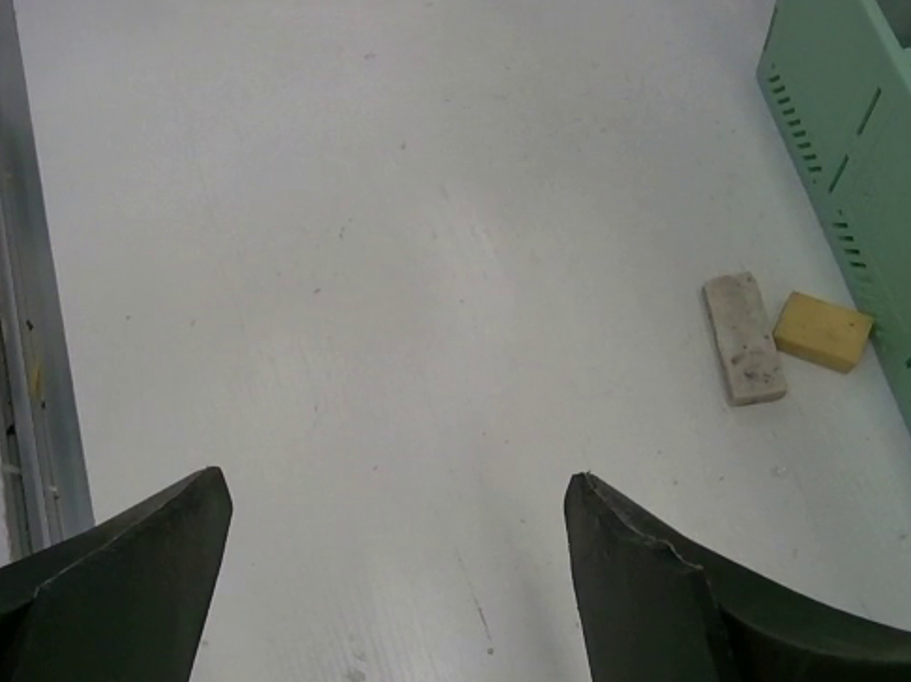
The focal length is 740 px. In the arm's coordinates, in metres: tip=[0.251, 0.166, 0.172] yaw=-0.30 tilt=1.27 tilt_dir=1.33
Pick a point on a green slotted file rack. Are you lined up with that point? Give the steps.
Green slotted file rack: pixel (876, 195)
Where the gripper would land if it went straight down: (483, 595)
Offset right in the image ≈ 0.154 m
Offset up in the image ≈ 0.132 m
Image right, in the arm's axes = (cos(yaw), sin(yaw)) = (cos(-0.30), sin(-0.30)) = (0.955, -0.296)
Image up, in the arm's axes = (-sin(yaw), cos(yaw)) = (0.296, 0.955)
Move = offset right × image right + offset up × image up = 0.154 × (0.955, -0.296) + 0.132 × (0.296, 0.955) = (0.186, 0.080) m
New position = tip + move = (0.251, 0.166) + (0.186, 0.080) = (0.437, 0.246) m
Length of the move = √(0.186² + 0.080²) = 0.202 m
Lined up (within 0.02 m)? 0.202 ≥ 0.02, so no
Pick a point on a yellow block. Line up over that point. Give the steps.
Yellow block: pixel (820, 330)
Where the gripper would land if it went straight down: (483, 595)
Offset right in the image ≈ 0.137 m
Offset up in the image ≈ 0.097 m
Image right, in the arm's axes = (cos(yaw), sin(yaw)) = (cos(-0.30), sin(-0.30)) = (0.955, -0.296)
Image up, in the arm's axes = (-sin(yaw), cos(yaw)) = (0.296, 0.955)
Move = offset right × image right + offset up × image up = 0.137 × (0.955, -0.296) + 0.097 × (0.296, 0.955) = (0.160, 0.052) m
New position = tip + move = (0.251, 0.166) + (0.160, 0.052) = (0.411, 0.218) m
Length of the move = √(0.160² + 0.052²) = 0.168 m
Lined up before moving (within 0.02 m)? 0.168 ≥ 0.02, so no
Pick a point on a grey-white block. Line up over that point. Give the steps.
Grey-white block: pixel (745, 338)
Where the gripper would land if it went straight down: (483, 595)
Offset right in the image ≈ 0.109 m
Offset up in the image ≈ 0.097 m
Image right, in the arm's axes = (cos(yaw), sin(yaw)) = (cos(-0.30), sin(-0.30)) = (0.955, -0.296)
Image up, in the arm's axes = (-sin(yaw), cos(yaw)) = (0.296, 0.955)
Move = offset right × image right + offset up × image up = 0.109 × (0.955, -0.296) + 0.097 × (0.296, 0.955) = (0.133, 0.060) m
New position = tip + move = (0.251, 0.166) + (0.133, 0.060) = (0.384, 0.226) m
Length of the move = √(0.133² + 0.060²) = 0.146 m
Lined up before moving (within 0.02 m)? 0.146 ≥ 0.02, so no
